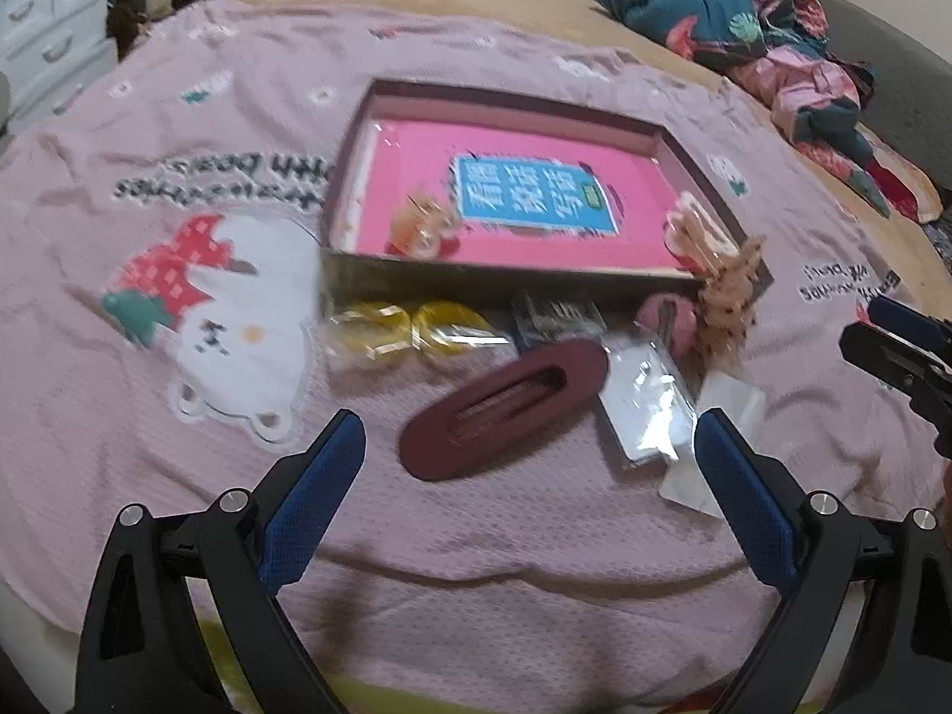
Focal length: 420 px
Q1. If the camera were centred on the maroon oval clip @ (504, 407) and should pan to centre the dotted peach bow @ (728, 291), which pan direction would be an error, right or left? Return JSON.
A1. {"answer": "left"}

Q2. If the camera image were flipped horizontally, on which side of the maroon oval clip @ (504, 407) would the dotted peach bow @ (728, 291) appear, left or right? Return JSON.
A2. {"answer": "left"}

